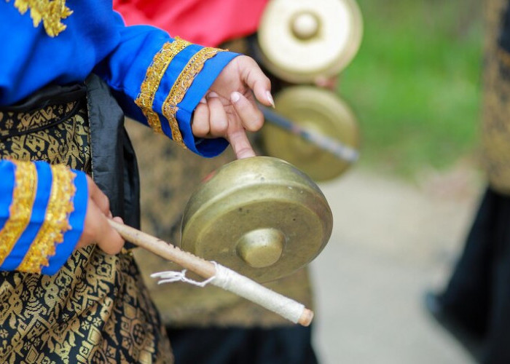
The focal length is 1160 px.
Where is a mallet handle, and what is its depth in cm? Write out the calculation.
Position in the image: (197, 265)
Endpoints: (109, 223), (312, 319)
Size in pixels = √((312 - 109)² + (319 - 223)²) = 225 px
True size ≈ 22.4 cm
Depth = focal length × true size / size in pixels = 1160 × 22.4 / 225 = 115.5 cm
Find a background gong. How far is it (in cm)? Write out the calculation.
Position in the image: (317, 121)
Endpoints: (282, 91), (342, 172)
Size in pixels = √((342 - 282)² + (172 - 91)²) = 101 px
True size ≈ 17.1 cm
Depth = focal length × true size / size in pixels = 1160 × 17.1 / 101 = 196.4 cm
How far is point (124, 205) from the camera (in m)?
1.282
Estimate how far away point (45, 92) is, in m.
1.185
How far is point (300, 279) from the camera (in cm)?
189.9
